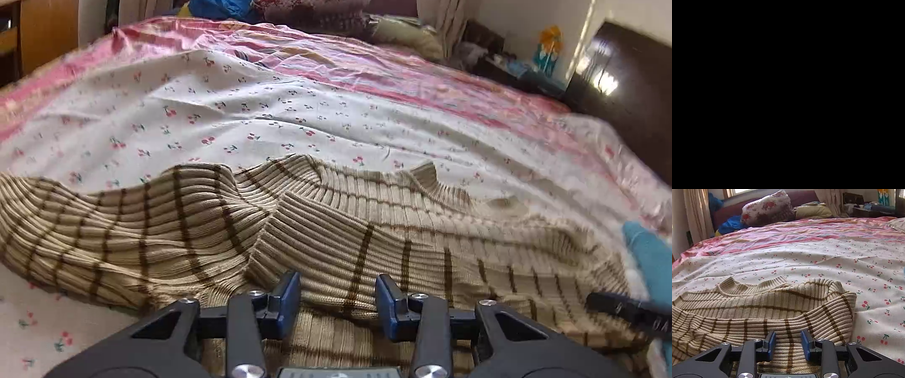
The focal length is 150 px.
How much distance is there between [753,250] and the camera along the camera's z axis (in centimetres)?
55.3

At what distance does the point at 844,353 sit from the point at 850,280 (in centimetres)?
22.8

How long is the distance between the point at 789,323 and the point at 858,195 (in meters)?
2.155

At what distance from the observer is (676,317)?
0.745 ft

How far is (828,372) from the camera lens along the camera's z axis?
56mm

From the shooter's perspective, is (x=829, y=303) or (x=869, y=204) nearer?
(x=829, y=303)

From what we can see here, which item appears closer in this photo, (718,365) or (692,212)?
(718,365)

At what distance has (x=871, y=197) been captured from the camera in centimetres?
151.0

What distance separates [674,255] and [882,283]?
98.73 inches

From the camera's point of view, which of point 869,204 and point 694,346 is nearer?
point 694,346

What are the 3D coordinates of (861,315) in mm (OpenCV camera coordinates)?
(109, 45, 193)

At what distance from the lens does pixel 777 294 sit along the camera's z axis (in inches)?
8.92

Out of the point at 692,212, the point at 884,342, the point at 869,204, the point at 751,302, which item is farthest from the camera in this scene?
the point at 692,212

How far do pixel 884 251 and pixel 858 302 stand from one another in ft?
1.071

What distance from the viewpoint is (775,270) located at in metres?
0.362

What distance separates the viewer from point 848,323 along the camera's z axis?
0.512ft

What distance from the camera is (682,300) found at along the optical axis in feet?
0.937

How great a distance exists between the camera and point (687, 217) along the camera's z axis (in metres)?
1.915

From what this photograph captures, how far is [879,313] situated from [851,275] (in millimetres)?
124

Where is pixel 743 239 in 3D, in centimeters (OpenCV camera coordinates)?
(-23.1, -23.1, 70.6)

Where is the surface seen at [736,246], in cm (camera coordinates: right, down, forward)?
(-24.8, -18.1, 65.2)

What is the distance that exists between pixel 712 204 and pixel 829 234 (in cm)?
222.8

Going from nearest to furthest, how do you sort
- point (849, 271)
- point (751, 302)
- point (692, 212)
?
point (751, 302), point (849, 271), point (692, 212)
